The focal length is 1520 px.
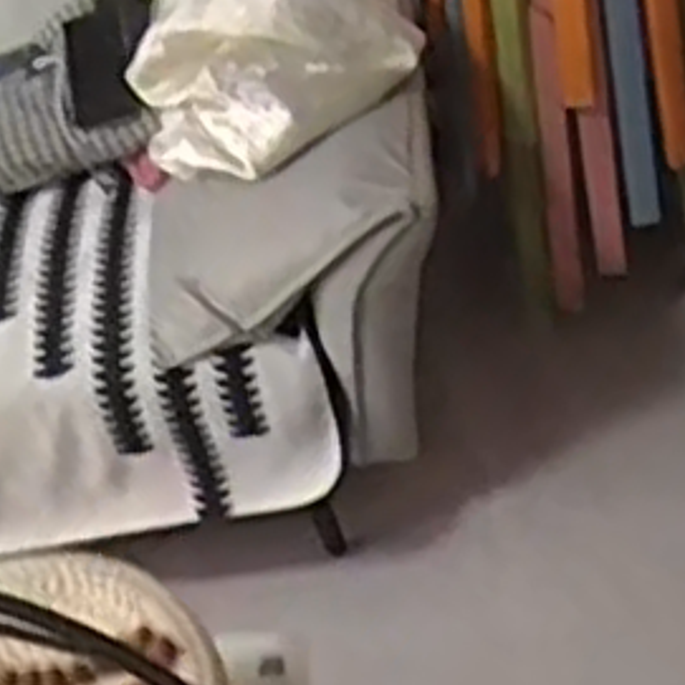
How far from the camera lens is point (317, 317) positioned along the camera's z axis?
1.58m

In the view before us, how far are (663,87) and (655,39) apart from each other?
0.06 metres

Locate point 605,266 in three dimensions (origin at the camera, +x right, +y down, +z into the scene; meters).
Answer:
(0.328, -0.094, 1.881)

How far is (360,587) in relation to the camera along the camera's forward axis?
1.75 m

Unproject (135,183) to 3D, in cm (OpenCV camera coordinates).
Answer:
(-23.8, -18.5, 178.5)

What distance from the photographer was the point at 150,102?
1.72 metres

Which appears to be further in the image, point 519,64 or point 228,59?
point 519,64

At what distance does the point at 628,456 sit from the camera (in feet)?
5.74

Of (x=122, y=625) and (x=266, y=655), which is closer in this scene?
(x=122, y=625)

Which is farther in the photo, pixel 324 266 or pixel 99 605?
pixel 324 266

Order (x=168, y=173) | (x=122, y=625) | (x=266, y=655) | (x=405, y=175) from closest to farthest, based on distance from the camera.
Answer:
(x=122, y=625)
(x=266, y=655)
(x=405, y=175)
(x=168, y=173)

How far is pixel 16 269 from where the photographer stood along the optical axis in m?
1.71

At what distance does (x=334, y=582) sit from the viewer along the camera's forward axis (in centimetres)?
174.9

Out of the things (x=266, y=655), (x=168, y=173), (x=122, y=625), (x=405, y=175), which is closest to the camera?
(x=122, y=625)

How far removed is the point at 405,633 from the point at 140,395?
403 millimetres

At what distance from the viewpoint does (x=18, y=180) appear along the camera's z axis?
179.1 cm

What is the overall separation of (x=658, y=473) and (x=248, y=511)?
0.46 m

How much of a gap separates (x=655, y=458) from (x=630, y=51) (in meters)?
0.47

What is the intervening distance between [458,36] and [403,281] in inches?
17.23

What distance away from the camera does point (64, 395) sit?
5.389 feet

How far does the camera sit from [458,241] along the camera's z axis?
2.06 metres

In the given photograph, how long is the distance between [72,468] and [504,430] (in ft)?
2.56

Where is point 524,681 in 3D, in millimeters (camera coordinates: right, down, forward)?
(203, 373, 1719)
